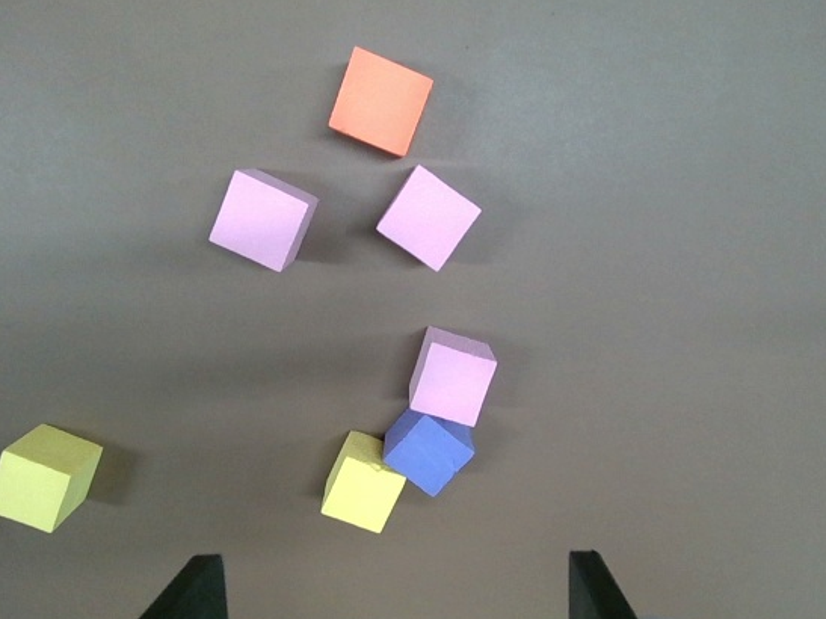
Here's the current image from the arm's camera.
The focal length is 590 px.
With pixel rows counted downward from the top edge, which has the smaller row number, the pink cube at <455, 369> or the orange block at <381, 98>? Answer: the orange block
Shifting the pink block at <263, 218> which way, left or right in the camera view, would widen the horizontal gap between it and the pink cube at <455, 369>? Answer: left
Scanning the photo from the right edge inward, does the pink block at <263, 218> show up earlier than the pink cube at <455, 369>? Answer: no
